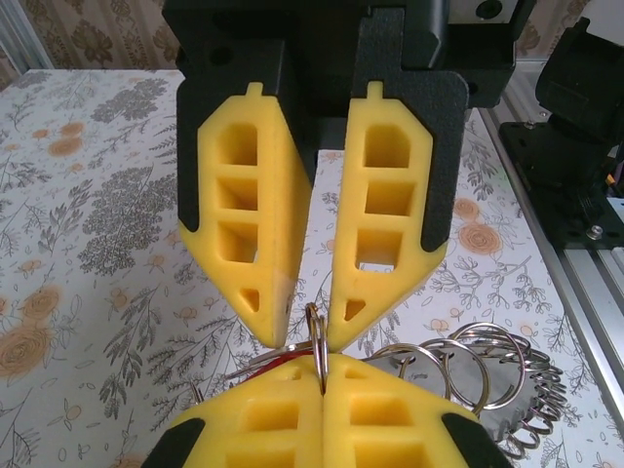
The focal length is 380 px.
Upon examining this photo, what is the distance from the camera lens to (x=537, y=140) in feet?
1.302

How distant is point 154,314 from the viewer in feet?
1.022

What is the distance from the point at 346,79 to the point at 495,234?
0.303 metres

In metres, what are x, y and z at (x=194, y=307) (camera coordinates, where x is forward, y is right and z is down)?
(0.315, -0.100, 0.061)

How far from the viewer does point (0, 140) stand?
1.597 feet

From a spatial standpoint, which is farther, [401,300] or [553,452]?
[553,452]

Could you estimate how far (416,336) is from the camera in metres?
0.294

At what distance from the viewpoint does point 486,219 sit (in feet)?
1.234

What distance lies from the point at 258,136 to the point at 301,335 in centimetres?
22.9

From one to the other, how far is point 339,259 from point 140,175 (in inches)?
16.03

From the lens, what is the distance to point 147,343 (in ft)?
0.965

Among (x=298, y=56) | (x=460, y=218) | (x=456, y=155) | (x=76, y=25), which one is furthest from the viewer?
(x=76, y=25)

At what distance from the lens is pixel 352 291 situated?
0.090 metres

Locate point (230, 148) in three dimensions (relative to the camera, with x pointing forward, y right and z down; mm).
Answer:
(98, -22, -22)

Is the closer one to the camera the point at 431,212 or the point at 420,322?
the point at 431,212

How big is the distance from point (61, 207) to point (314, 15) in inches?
16.17

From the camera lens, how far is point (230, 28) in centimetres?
9.8

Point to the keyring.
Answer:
(319, 339)
